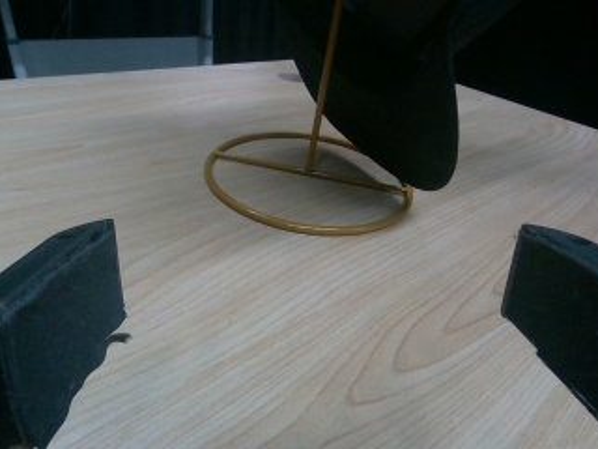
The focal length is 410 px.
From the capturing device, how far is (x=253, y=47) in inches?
91.67

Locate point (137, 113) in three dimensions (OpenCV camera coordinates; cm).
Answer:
(-15.7, -10.8, 38.5)

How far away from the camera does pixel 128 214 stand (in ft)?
0.806

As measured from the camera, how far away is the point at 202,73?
0.529m

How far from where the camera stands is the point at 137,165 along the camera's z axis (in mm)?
298

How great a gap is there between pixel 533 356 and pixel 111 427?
18.6 cm

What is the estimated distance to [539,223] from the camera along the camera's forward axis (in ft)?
1.012

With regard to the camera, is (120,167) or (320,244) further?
(120,167)

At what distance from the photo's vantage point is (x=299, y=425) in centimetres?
15.0

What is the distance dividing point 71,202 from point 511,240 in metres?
0.290

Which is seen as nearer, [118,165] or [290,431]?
[290,431]

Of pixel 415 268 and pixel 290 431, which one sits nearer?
pixel 290 431

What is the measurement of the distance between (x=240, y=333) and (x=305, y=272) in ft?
0.185

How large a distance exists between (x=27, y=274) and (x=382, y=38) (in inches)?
8.77

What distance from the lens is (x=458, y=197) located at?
1.068ft

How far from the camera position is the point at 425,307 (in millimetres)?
214

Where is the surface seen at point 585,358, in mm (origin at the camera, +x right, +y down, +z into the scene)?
(51, 24, 75)

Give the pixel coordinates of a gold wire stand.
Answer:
(309, 182)
